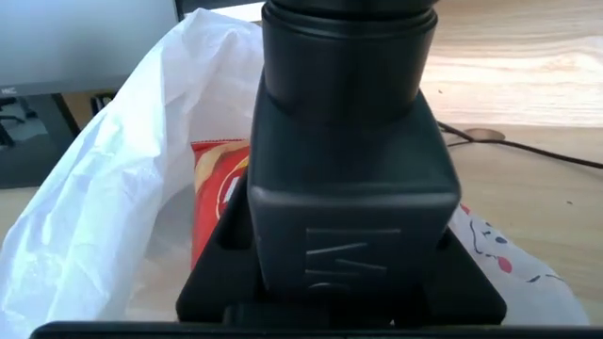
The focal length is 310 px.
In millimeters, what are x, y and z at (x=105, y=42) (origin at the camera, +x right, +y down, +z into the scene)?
(-237, -154, 373)

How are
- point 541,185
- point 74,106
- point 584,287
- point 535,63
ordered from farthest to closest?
point 74,106 → point 535,63 → point 541,185 → point 584,287

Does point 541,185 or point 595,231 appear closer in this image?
point 595,231

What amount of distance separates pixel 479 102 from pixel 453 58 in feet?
0.218

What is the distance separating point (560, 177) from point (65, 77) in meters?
0.572

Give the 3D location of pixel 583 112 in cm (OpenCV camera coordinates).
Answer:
(33.4, -6.6, 35.6)

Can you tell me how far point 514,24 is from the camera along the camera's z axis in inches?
13.66

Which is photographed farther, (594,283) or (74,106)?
(74,106)

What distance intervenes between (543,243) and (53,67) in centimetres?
55.1

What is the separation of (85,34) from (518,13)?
50.7cm

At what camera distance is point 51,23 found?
36.6cm

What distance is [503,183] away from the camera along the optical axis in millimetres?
289

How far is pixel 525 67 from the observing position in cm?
36.1

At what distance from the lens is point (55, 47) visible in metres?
0.379

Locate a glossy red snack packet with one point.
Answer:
(212, 203)

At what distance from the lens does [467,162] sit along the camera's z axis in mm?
330

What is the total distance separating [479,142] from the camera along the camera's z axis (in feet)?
1.200

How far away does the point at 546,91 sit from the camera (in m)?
0.363
